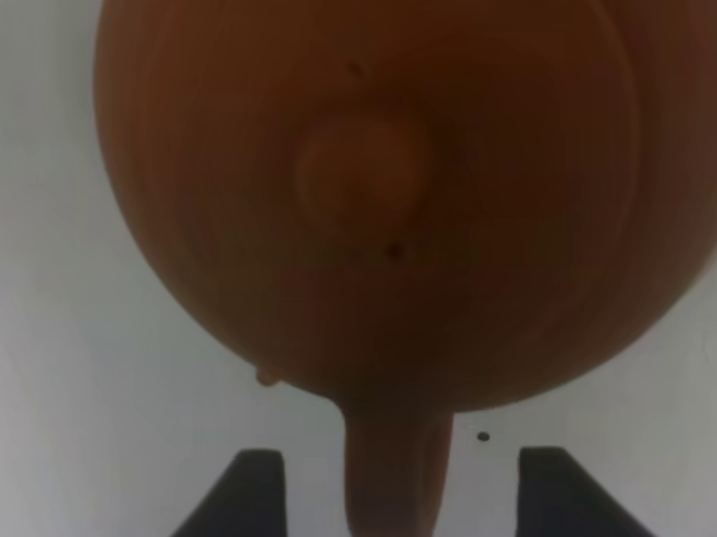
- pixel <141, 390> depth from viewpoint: 23 cm.
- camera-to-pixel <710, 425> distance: 19 cm.
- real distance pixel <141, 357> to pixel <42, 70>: 7 cm.
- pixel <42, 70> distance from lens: 20 cm.
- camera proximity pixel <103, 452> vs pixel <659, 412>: Pixel <659, 412>.
